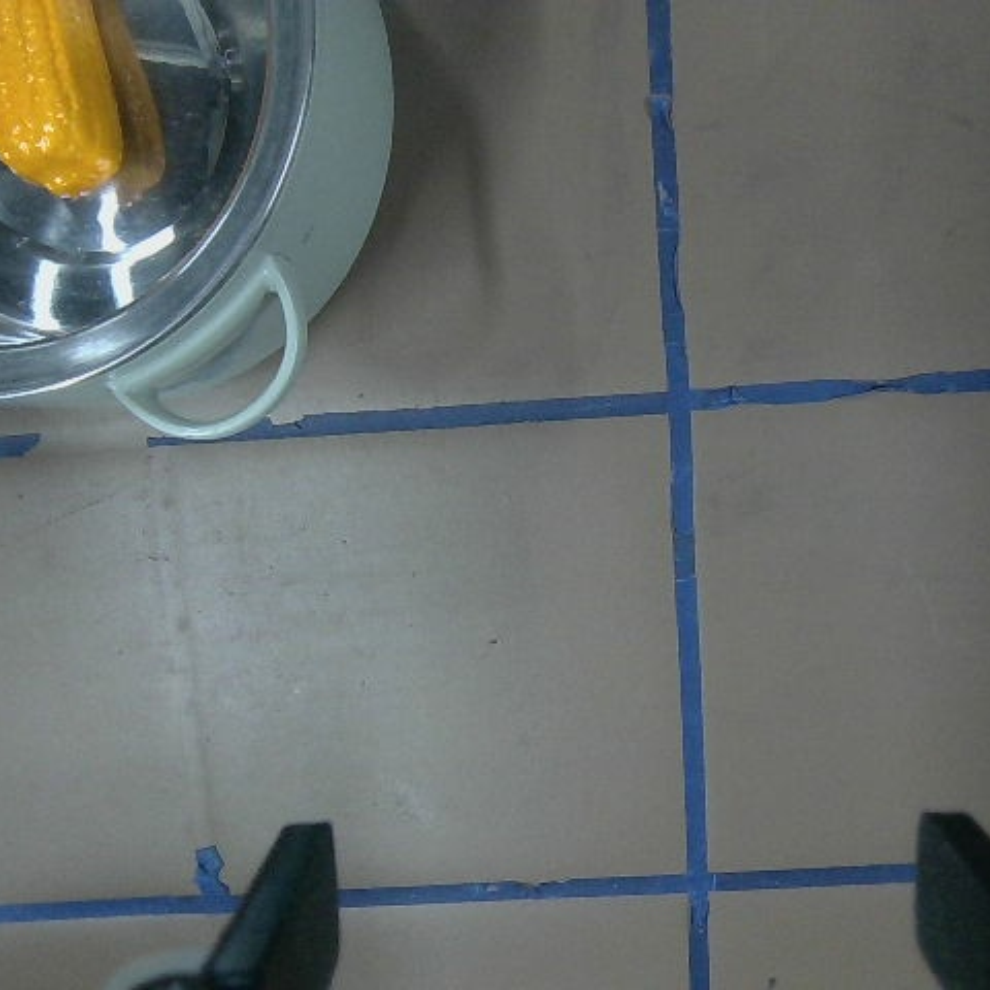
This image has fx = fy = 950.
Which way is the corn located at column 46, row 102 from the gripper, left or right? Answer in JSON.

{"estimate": "left"}

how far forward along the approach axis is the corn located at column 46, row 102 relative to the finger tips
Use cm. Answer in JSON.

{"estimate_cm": 19.6}

